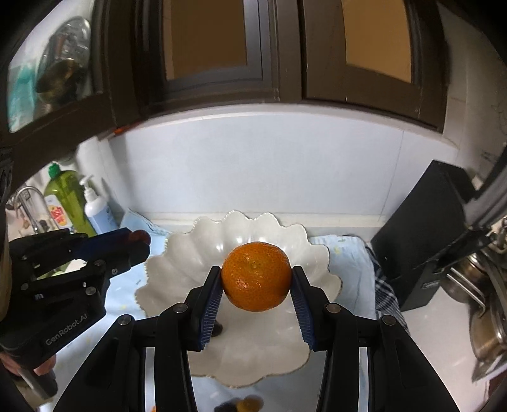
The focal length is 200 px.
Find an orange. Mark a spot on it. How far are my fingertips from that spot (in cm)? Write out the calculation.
Where the fingertips would meet: pixel (258, 271), depth ≈ 12.9 cm
Orange: pixel (256, 271), depth ≈ 10.2 cm
Forward = object depth - fingertip depth = 10.2 - 12.9 = -2.7 cm
Right of the fingertips ≈ -0.1 cm
Down from the fingertips ≈ -0.8 cm
Straight-line distance = √(forward² + right² + down²) = √((-2.7)² + (-0.1)² + (-0.8)²) = 2.8 cm
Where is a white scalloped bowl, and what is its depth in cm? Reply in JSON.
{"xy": [256, 346], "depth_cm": 21.7}
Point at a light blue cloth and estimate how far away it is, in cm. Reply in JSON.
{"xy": [307, 379], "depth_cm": 17.6}
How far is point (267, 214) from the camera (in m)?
0.34
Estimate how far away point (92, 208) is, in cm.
30.9
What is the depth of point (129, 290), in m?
0.29
